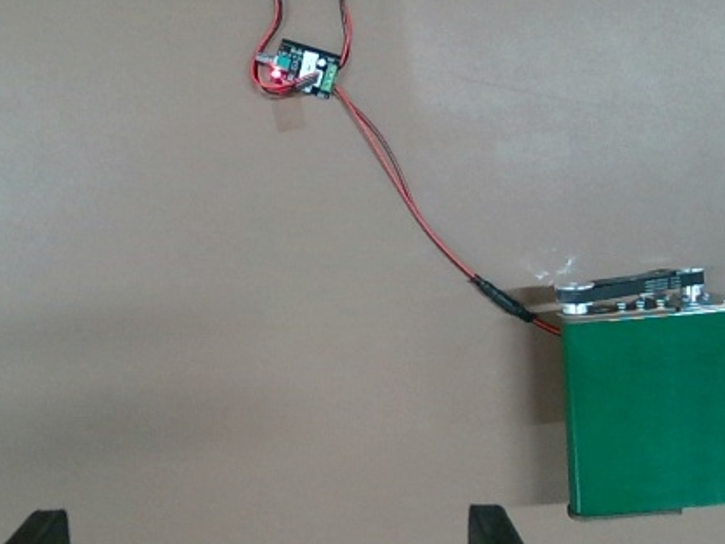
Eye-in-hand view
What depth would a depth sensor at the camera report for pixel [145, 21]?
About 524 millimeters.
What depth would a depth sensor at the camera report for pixel [166, 349]?
About 555 millimeters.
What depth would a depth sensor at the camera report for the small circuit board at [300, 70]?
About 527 millimeters.
What depth would a depth sensor at the camera report for pixel [617, 25]?
About 546 millimeters.
What depth would a depth sensor at the camera report for pixel [359, 351]?
About 565 millimeters.
What depth would a depth sensor at the camera report for pixel [96, 89]?
About 528 millimeters.
How far off is pixel [511, 74] from whoever took this picture?
About 546 millimeters.
I want to know how far pixel [46, 530] is from the camera.
About 135 millimeters.
